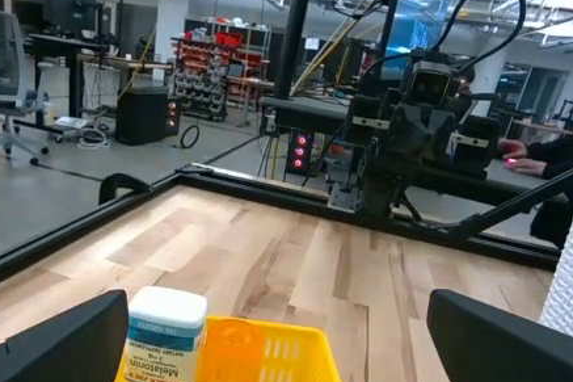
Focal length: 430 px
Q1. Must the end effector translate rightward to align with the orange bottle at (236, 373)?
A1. No.

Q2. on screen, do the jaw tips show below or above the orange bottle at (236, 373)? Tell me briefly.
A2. The jaw tips appear above the orange bottle at (236, 373) in the image.

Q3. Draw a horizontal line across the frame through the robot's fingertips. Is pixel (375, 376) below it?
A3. Yes.

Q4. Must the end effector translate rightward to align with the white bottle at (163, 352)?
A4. No.

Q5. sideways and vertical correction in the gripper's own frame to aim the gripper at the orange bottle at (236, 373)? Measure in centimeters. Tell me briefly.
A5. You'd move 1.5 cm to the left and 13.7 cm down.

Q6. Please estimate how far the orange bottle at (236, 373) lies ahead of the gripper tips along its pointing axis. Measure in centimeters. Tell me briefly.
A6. 14.6 cm in the pointing direction.

